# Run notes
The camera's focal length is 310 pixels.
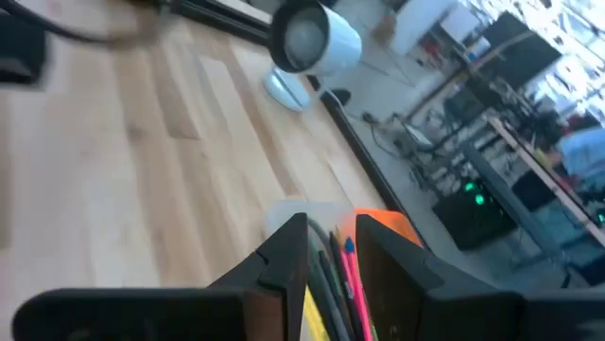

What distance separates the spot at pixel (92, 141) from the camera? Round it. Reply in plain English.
Measured from the camera, the spot at pixel (92, 141) is 29 cm away.

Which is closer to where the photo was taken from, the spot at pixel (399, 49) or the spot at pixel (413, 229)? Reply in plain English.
Depth-wise, of the spot at pixel (399, 49) and the spot at pixel (413, 229), the nearer is the spot at pixel (413, 229).

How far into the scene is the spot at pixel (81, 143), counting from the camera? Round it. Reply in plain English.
The z-distance from the camera to the spot at pixel (81, 143) is 28 cm.

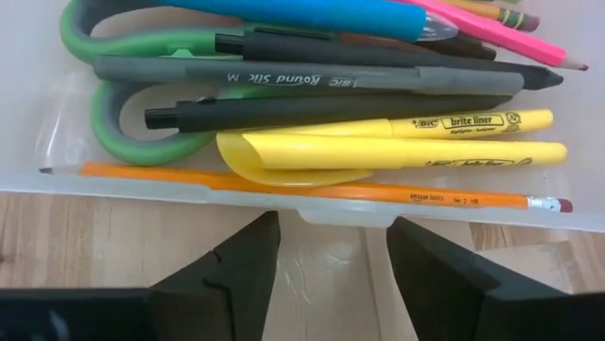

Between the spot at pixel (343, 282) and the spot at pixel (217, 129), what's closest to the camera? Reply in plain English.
Between the spot at pixel (217, 129) and the spot at pixel (343, 282), the nearer to the camera turns out to be the spot at pixel (217, 129).

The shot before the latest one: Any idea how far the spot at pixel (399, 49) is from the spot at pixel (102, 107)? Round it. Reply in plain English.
The distance of the spot at pixel (399, 49) from the spot at pixel (102, 107) is about 440 cm.

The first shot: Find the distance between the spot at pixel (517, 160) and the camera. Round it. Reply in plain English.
The spot at pixel (517, 160) sits 274 cm from the camera.

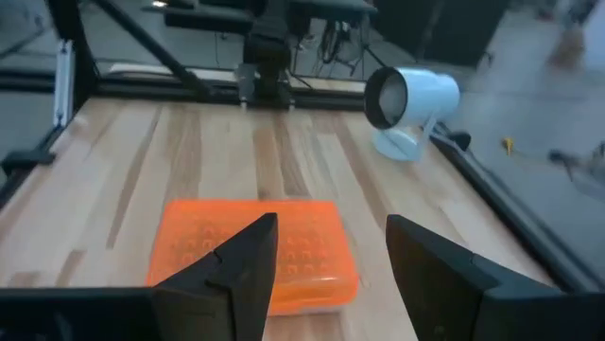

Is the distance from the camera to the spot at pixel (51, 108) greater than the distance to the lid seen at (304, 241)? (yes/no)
yes

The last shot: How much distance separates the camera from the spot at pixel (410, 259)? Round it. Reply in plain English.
The estimated depth of the spot at pixel (410, 259) from the camera is 9 cm.

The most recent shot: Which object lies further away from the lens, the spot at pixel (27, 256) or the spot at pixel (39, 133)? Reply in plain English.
Measured from the camera, the farther of the spot at pixel (27, 256) and the spot at pixel (39, 133) is the spot at pixel (39, 133).

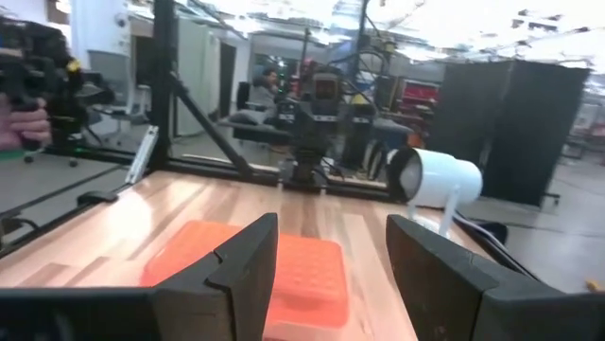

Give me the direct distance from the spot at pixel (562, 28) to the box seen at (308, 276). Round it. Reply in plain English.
Taking depth into account, the spot at pixel (562, 28) and the box seen at (308, 276) are 558 cm apart.

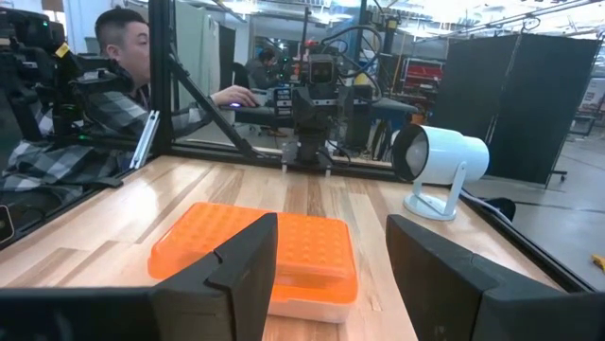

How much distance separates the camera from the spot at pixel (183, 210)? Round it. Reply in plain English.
From the look of it, the spot at pixel (183, 210) is 51 cm from the camera.

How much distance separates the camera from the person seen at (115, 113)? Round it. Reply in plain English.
The person seen at (115, 113) lies at roughly 78 cm from the camera.

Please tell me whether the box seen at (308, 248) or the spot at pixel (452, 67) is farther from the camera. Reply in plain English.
Of the box seen at (308, 248) and the spot at pixel (452, 67), the one farther from the camera is the spot at pixel (452, 67).

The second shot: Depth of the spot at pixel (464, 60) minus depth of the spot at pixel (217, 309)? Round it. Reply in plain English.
Relative to the camera, the spot at pixel (464, 60) is deeper than the spot at pixel (217, 309) by 6 cm.

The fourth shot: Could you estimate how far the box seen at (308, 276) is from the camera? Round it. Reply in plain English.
The range from the camera to the box seen at (308, 276) is 32 cm.

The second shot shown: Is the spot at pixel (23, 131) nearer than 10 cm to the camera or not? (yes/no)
no

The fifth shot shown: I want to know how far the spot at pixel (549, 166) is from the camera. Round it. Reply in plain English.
From the lens, the spot at pixel (549, 166) is about 366 cm away.

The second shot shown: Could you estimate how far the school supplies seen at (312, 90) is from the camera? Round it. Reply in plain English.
The school supplies seen at (312, 90) appear at a camera distance of 11 cm.

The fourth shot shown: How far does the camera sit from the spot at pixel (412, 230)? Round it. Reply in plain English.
The distance from the camera to the spot at pixel (412, 230) is 9 cm.

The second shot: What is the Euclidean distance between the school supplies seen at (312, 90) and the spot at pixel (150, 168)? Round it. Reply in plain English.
Between the school supplies seen at (312, 90) and the spot at pixel (150, 168), the distance is 6 cm.

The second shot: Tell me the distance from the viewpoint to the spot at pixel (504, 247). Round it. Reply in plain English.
The distance from the camera to the spot at pixel (504, 247) comes out to 13 cm.

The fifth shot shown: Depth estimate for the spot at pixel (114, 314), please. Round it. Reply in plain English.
From where the picture was taken, the spot at pixel (114, 314) is about 4 cm away.

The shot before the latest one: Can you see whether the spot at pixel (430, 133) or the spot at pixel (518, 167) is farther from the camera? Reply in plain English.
Comparing the spot at pixel (518, 167) and the spot at pixel (430, 133), the more distant object is the spot at pixel (430, 133).

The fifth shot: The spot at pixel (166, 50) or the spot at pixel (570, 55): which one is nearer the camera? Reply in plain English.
Checking the spot at pixel (166, 50) against the spot at pixel (570, 55), the one with less depth is the spot at pixel (166, 50).

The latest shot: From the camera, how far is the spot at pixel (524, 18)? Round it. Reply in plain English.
The spot at pixel (524, 18) is at a depth of 412 cm.

